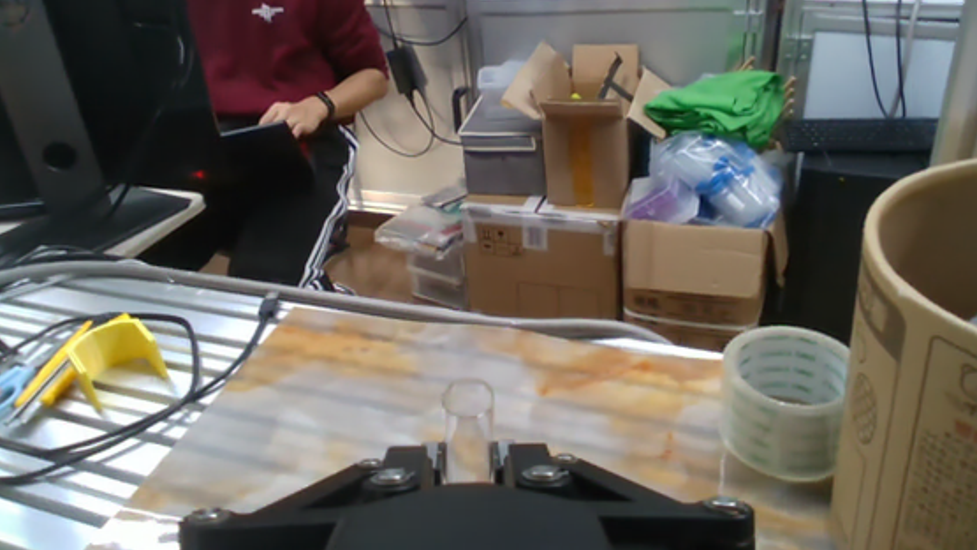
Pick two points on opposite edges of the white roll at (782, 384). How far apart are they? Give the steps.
True size ≈ 10.8 cm
Endpoints: (773, 475), (789, 328)
Apparent size = √((789 − 773)² + (475 − 328)²) = 148 px
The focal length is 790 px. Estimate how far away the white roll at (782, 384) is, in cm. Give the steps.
Depth = focal length × true size / apparent size = 790 × 10.8 / 148 = 57.6 cm
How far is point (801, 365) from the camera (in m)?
0.591
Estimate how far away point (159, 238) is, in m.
1.105
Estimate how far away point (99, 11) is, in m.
0.986
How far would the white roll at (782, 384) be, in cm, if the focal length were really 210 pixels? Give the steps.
Depth = focal length × true size / apparent size = 210 × 10.8 / 148 = 15.3 cm
